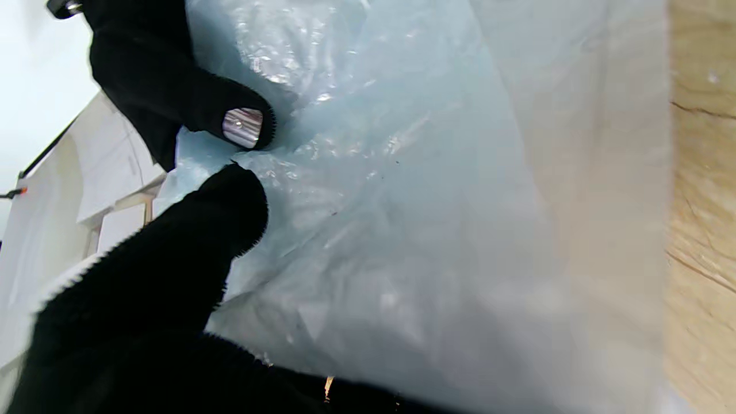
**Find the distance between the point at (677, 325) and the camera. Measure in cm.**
Measured from the camera, the point at (677, 325) is 26.4 cm away.

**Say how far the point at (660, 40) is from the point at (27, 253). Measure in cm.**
The actual distance between the point at (660, 40) and the point at (27, 253) is close to 127.9 cm.

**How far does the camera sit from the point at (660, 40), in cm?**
Seen from the camera, the point at (660, 40) lies at a depth of 14.2 cm.

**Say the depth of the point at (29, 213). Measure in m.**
The point at (29, 213) has a depth from the camera of 0.939 m.

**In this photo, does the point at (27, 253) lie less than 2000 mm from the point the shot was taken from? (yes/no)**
yes

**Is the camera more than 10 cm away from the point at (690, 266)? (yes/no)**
yes

